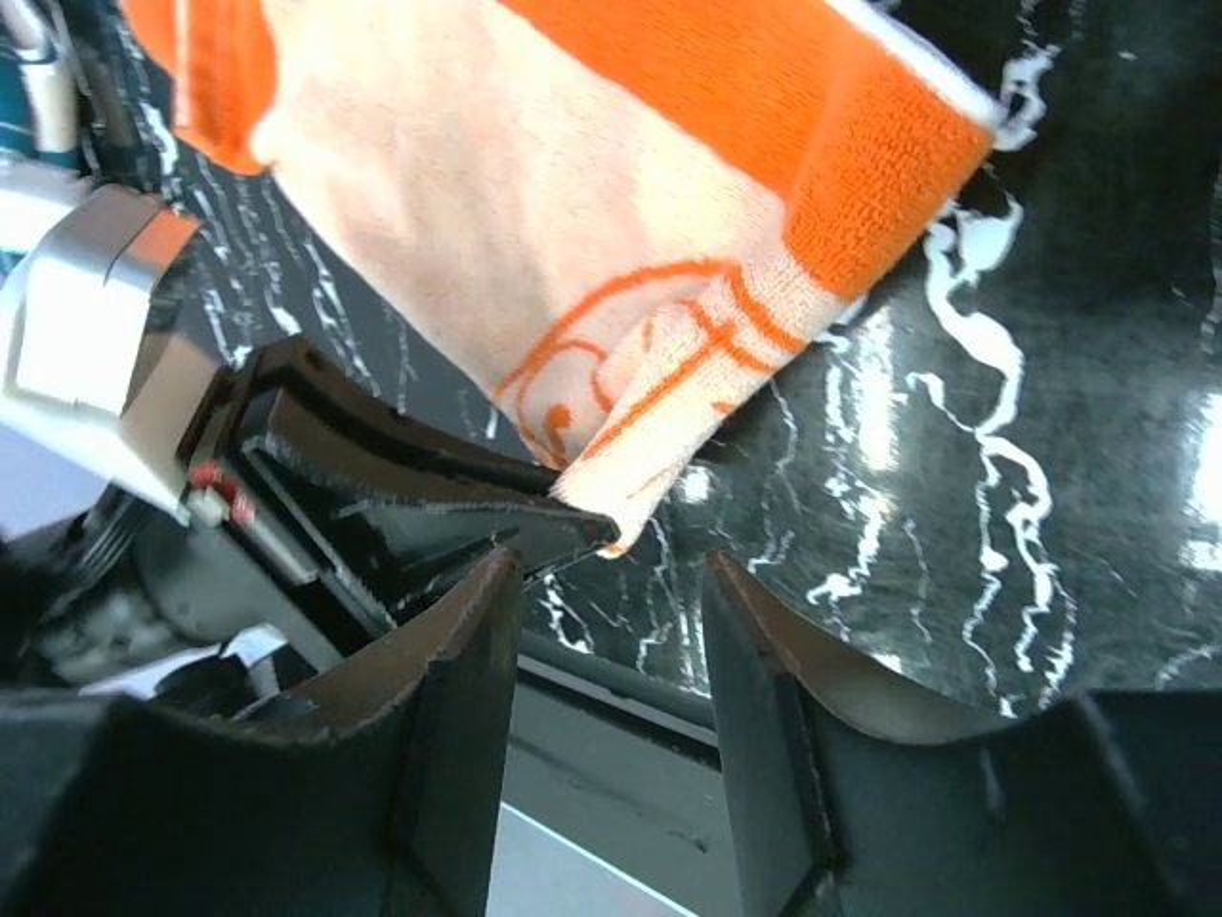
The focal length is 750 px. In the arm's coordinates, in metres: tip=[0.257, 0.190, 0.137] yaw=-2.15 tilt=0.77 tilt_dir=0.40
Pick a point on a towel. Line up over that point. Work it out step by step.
Towel: pixel (621, 201)
Going straight down, the gripper lands at: (863, 385)
Gap right in the image ~ -0.078 m
Gap up in the image ~ 0.052 m
Image right, in the arm's axes = (cos(yaw), sin(yaw)) = (cos(-2.15), sin(-2.15)) = (-0.547, -0.837)
Image up, in the arm's axes = (-sin(yaw), cos(yaw)) = (0.837, -0.547)
Move = gap right * image right + gap up * image up = -0.078 * (-0.547, -0.837) + 0.052 * (0.837, -0.547) = (0.086, 0.037) m
New position = tip + move = (0.257, 0.190) + (0.086, 0.037) = (0.343, 0.227) m
Distance to move = sqrt(0.086**2 + 0.037**2) = 0.094 m
Lined up to begin with (within 0.02 m)? 0.094 >= 0.02, so no
